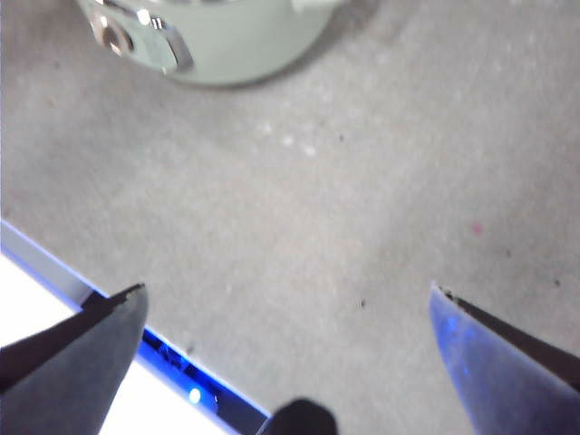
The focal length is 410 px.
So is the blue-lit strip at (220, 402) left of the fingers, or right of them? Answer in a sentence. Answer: In the photo, the blue-lit strip at (220, 402) is found to the left of the gripper.
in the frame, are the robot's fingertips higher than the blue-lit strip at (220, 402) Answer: Yes.
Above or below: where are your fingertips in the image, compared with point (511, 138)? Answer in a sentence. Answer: In the image, the fingertips are below point (511, 138).
